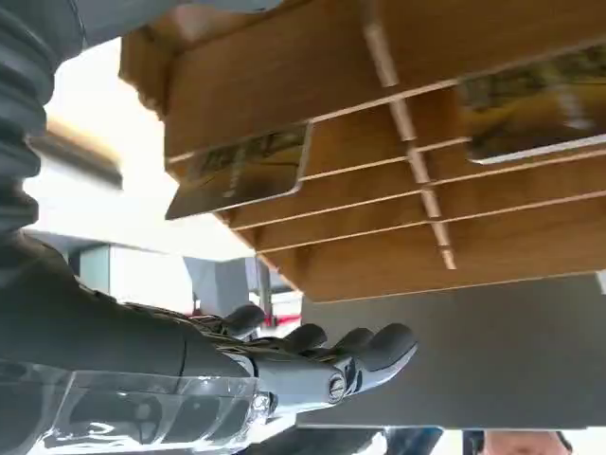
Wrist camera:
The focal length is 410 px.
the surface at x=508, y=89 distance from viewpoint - 0.123 m
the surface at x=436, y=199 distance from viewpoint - 0.199 m
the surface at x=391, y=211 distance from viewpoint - 0.208 m
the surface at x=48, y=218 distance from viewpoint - 0.480 m
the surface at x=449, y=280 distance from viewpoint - 0.236 m
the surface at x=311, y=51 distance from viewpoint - 0.156 m
